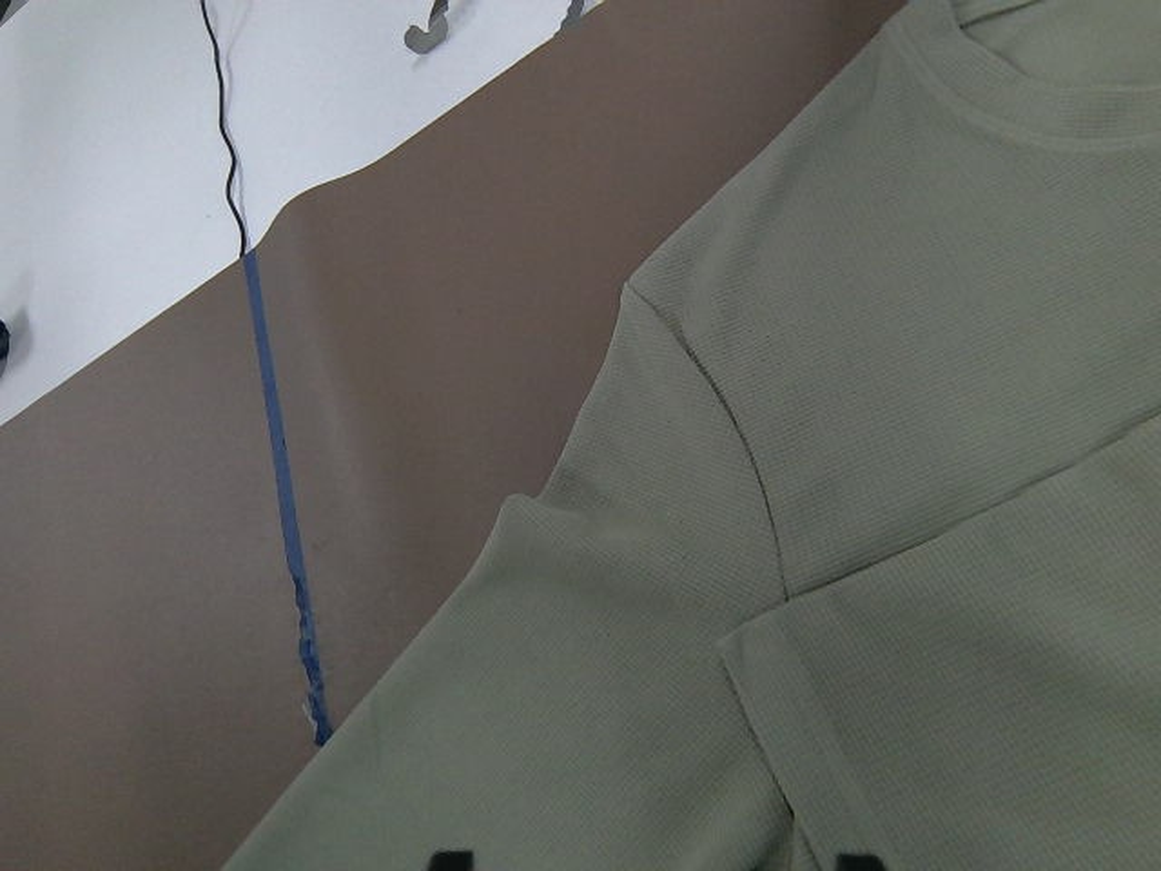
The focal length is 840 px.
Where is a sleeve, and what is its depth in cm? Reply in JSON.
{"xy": [557, 726], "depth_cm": 31.7}
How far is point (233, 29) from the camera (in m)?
0.746
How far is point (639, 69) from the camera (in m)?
0.385
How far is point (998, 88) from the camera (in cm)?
30.4
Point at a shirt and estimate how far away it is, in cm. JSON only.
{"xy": [820, 603], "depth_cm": 28.5}
